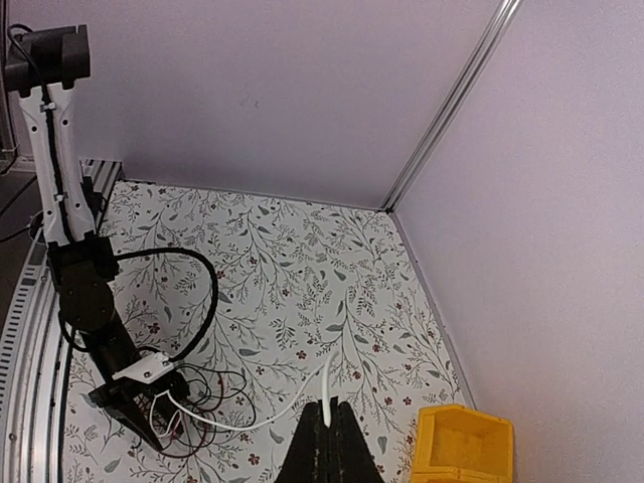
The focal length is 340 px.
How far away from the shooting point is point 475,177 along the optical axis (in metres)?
0.693

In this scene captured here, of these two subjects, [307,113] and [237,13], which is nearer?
[237,13]

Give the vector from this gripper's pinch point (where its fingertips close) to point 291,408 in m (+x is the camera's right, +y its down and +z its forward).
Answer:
(-0.051, 0.210, 0.395)

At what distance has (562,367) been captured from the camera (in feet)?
1.474

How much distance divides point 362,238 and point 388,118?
0.977 ft

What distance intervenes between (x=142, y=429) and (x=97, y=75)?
654 mm

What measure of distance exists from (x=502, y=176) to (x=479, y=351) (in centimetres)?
36.0

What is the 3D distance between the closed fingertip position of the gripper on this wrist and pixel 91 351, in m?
0.354

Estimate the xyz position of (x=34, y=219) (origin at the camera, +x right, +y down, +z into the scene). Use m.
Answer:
(-0.573, -0.038, 0.513)

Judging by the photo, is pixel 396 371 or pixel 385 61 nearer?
pixel 396 371

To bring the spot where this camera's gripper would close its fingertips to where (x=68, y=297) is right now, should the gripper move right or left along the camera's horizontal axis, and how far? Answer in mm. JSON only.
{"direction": "left", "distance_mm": 242}

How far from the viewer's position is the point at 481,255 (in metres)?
0.662

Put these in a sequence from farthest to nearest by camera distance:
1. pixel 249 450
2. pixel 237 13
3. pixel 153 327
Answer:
pixel 237 13
pixel 153 327
pixel 249 450

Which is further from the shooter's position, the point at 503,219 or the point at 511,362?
the point at 503,219

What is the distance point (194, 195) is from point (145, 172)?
164 millimetres

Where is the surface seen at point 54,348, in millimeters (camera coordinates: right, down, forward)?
(-412, 168, 396)

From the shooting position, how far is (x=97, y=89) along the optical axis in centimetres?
56.9

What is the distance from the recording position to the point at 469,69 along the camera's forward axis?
0.683 meters

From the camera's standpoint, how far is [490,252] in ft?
2.096

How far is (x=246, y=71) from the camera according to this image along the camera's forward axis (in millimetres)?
629

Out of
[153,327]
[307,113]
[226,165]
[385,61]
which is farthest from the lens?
[226,165]

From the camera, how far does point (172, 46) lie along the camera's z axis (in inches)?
21.70

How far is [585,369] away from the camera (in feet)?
1.345

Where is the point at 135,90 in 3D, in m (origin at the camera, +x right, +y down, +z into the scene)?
(-0.392, -0.310, 0.595)

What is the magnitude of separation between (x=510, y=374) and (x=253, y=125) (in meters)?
0.744

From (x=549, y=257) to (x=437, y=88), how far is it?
0.463m

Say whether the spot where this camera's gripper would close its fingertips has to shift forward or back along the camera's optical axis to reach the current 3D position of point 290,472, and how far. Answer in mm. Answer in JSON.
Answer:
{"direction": "back", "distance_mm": 34}
